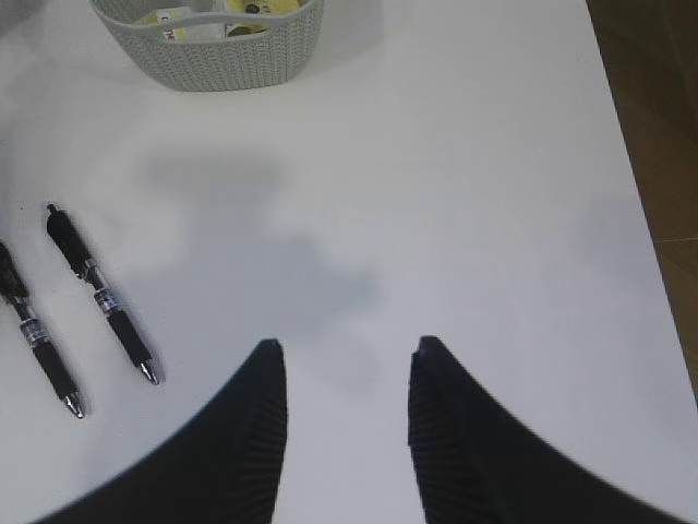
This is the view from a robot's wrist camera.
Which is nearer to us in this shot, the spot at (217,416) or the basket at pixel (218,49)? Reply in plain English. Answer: Looking at the spot at (217,416) and the basket at pixel (218,49), what sits nearer the lens is the spot at (217,416).
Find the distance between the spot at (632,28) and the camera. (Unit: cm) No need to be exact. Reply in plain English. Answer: The z-distance from the camera to the spot at (632,28) is 132 cm.
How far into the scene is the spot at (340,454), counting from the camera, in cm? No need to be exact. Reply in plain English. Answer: The z-distance from the camera to the spot at (340,454) is 34 cm.
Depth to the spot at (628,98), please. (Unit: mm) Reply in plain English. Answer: Seen from the camera, the spot at (628,98) lies at a depth of 1258 mm.
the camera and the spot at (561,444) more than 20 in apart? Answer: no
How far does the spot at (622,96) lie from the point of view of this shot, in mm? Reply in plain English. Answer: The estimated depth of the spot at (622,96) from the camera is 1260 mm.
